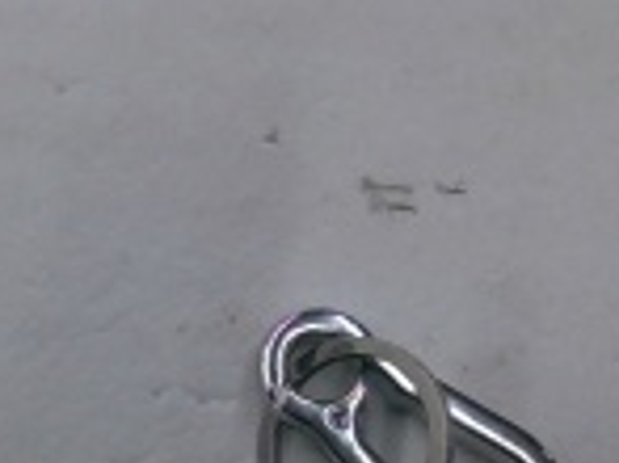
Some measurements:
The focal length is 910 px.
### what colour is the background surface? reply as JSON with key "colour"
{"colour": "light grey"}

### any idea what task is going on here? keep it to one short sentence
It's not clear from this frame, but it may involve handling the item at the bottom edge.

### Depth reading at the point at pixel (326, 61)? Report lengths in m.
Approx. 0.157 m.

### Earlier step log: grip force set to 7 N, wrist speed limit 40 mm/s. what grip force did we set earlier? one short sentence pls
The grip force was set to 7 N.

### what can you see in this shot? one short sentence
A metal clip and a ring, on a plain surface with a few small marks.

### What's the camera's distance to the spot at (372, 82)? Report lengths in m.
Approx. 0.156 m.

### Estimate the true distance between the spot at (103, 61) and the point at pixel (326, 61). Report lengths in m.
Approx. 0.038 m.

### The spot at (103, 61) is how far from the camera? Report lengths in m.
Approx. 0.157 m.

